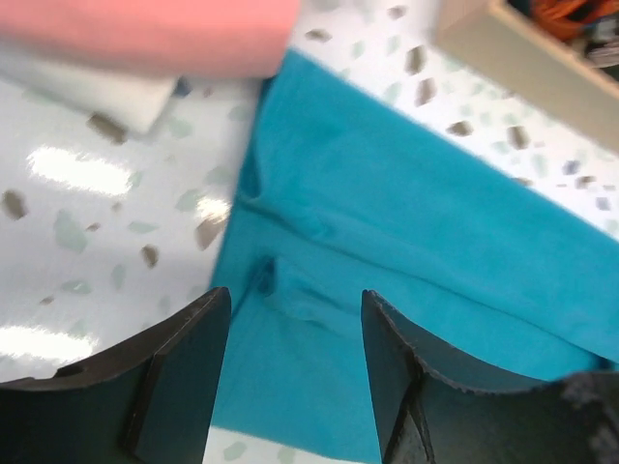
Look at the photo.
**Question:** What's the camera's distance to the spot at pixel <529, 123>, in cm? Roughly is fine.
**Answer:** about 31 centimetres

**Question:** I'm trying to tell which is farther from the camera, the spot at pixel <310, 78> or the spot at pixel <604, 397>.
**Answer:** the spot at pixel <310, 78>

**Question:** From where the camera sits, does the spot at pixel <146, 366> lie nearer than the spot at pixel <591, 309>?
**Answer:** yes

**Question:** Tell me how far into the scene the spot at pixel <485, 156> sits, measured from the camera. Measure in cm. Roughly is fine.
**Answer:** about 29 centimetres

**Question:** How far off is the spot at pixel <148, 168> from whoever took this picture, in cm? Roughly is fine.
**Answer:** about 20 centimetres

**Question:** Determine the distance from the spot at pixel <146, 366> to the spot at pixel <529, 123>. Measure in cm. Roughly is fine.
**Answer:** about 34 centimetres

